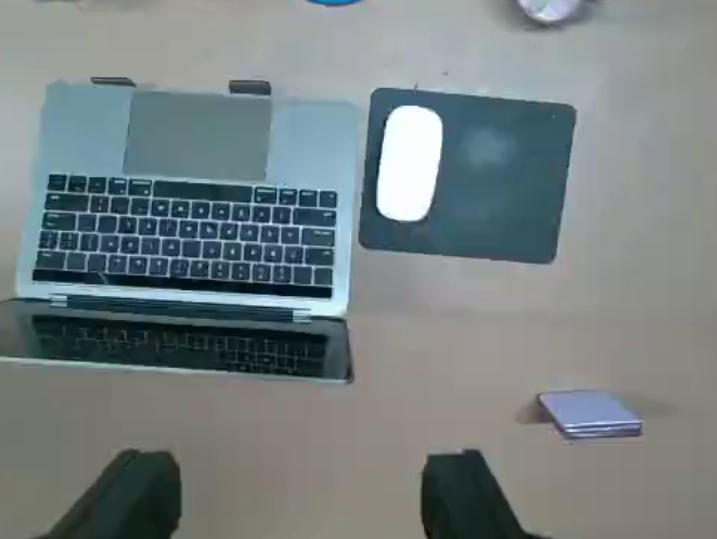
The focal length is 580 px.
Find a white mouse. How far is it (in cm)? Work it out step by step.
Pixel: (412, 145)
Endpoints: (402, 220), (417, 106)
Apparent size = √((417 − 402)² + (220 − 106)²) = 115 px
Actual size ≈ 11.1 cm
Depth = focal length × actual size / apparent size = 580 × 11.1 / 115 = 56.0 cm
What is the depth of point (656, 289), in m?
0.608
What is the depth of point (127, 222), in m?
0.532
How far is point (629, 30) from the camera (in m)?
0.563
